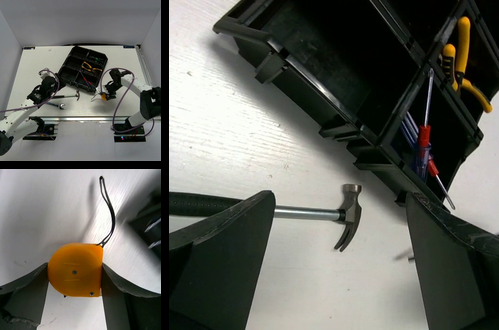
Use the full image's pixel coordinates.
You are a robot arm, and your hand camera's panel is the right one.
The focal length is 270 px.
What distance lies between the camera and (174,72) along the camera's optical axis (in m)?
0.247

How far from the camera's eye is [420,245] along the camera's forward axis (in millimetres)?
118

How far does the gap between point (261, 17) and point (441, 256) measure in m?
0.260

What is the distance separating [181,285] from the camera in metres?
0.072

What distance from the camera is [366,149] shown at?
11.41 inches

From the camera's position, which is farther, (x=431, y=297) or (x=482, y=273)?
(x=431, y=297)

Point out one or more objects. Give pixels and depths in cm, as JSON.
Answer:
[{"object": "black-handled hammer", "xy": [350, 213], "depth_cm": 32.0}]

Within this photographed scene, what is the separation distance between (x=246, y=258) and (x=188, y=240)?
38mm

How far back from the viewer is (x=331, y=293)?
325 mm

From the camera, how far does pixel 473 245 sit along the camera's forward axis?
74mm

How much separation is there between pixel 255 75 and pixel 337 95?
9.8 centimetres

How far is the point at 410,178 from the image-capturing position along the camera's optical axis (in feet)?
0.915

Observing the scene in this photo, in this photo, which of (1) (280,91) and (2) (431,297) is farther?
(1) (280,91)

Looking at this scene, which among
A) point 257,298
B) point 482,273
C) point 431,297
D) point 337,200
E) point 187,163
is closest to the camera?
point 482,273

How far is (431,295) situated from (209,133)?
237 mm

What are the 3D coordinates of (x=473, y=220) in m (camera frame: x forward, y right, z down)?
(0.473, 0.252, 0.100)

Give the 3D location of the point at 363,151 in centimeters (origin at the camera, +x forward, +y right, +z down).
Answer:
(30.3, 3.3, -1.5)

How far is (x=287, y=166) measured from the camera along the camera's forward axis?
0.298m
